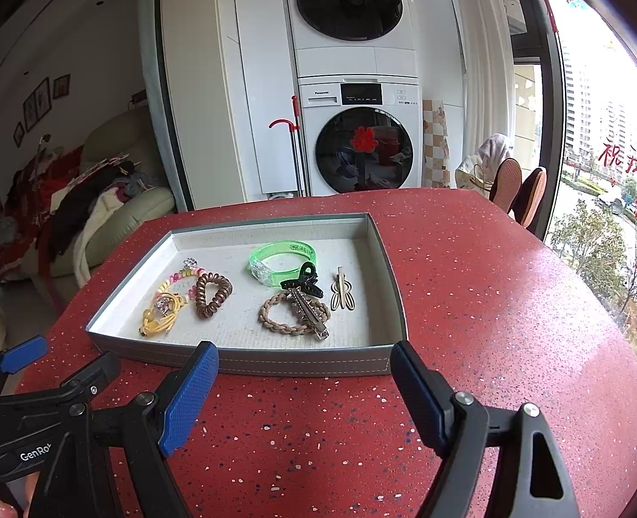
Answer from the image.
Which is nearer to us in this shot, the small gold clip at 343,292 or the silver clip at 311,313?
silver clip
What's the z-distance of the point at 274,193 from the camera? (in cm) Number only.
141
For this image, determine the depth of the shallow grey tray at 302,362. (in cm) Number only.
17
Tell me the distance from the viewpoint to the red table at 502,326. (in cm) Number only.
20
